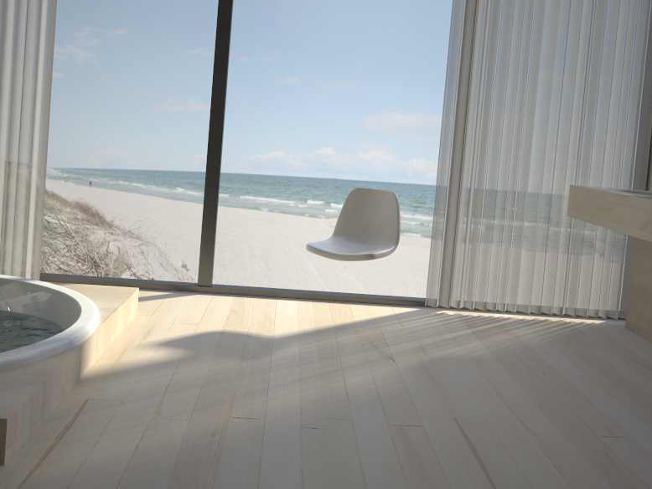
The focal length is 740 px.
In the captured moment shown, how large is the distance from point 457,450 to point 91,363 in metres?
1.40

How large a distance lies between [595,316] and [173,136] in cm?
1097

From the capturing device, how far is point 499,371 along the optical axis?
3.17m

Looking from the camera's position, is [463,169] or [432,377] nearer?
[432,377]

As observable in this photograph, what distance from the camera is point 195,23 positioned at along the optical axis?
13.7 metres

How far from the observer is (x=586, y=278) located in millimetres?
4178

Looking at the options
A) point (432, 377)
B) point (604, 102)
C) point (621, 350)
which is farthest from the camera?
point (604, 102)

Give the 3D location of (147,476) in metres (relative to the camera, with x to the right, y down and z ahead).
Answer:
(-0.47, 0.60, 2.03)

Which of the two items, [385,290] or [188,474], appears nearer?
[188,474]

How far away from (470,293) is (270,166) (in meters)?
10.5

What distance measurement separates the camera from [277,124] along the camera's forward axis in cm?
1421

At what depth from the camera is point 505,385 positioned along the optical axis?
2986mm

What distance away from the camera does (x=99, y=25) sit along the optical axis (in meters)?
13.2

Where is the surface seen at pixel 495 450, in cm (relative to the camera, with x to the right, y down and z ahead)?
(53, 64, 235)

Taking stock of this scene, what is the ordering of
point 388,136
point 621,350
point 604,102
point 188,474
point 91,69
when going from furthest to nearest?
point 388,136
point 91,69
point 604,102
point 621,350
point 188,474

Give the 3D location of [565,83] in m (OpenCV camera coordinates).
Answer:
(1.34, -0.90, 4.04)

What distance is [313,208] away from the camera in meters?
14.5

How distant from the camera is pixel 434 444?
237cm

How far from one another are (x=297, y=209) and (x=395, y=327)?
10.8 m

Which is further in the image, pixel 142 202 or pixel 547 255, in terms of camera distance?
pixel 142 202

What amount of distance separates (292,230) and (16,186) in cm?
1064

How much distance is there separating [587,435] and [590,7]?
247cm

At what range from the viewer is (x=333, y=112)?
14.2m
